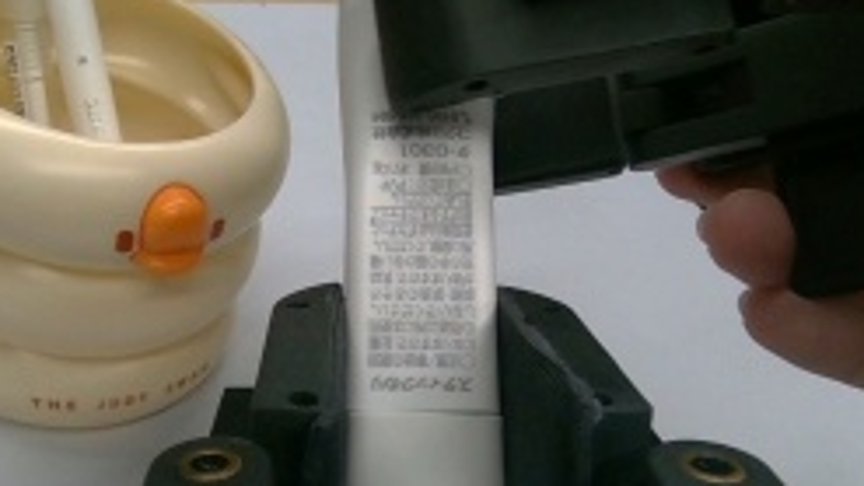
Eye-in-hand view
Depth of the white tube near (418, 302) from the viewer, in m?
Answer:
0.09 m.
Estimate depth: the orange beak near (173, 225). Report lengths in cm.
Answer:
17 cm.
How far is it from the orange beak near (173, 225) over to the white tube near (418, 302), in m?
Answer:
0.09 m.
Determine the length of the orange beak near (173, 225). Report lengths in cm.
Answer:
2 cm.
